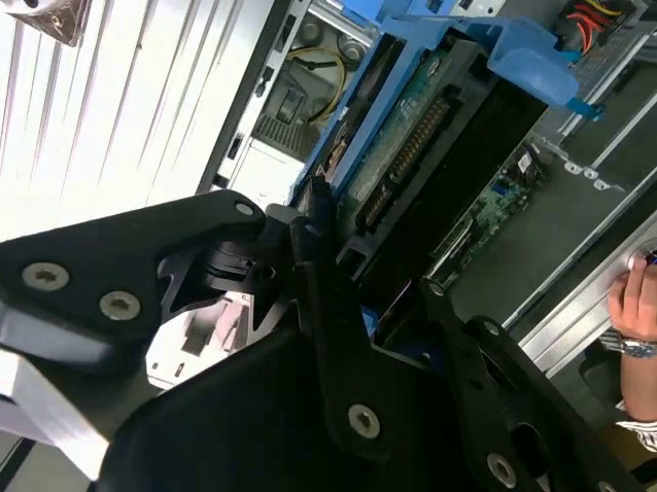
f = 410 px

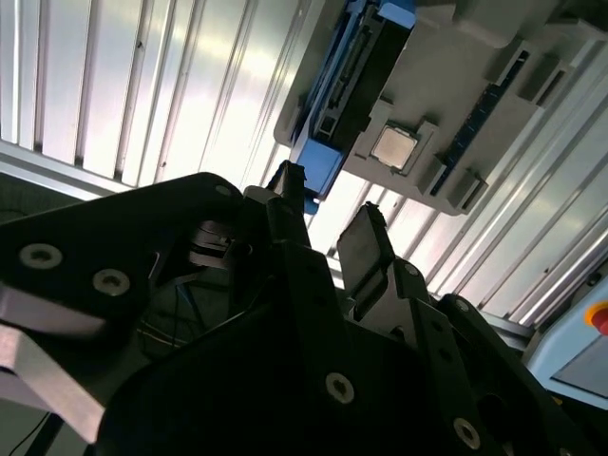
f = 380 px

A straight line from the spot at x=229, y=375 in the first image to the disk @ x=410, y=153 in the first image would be 77 mm long.
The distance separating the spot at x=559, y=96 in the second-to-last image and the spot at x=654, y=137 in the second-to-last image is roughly 379 mm.
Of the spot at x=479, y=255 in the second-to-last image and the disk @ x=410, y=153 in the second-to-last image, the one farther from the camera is the spot at x=479, y=255 in the second-to-last image.
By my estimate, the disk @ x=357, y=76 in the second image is 185 mm from the camera.
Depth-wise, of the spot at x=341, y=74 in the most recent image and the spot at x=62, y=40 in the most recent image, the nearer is the spot at x=341, y=74 in the most recent image.
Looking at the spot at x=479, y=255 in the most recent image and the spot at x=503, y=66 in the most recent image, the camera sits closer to the spot at x=503, y=66 in the most recent image.
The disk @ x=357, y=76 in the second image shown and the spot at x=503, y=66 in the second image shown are 186 mm apart.
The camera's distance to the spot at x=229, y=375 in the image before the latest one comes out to 68 mm.
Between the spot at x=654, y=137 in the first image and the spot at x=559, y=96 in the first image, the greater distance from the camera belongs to the spot at x=654, y=137 in the first image.
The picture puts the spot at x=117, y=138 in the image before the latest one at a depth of 496 mm.
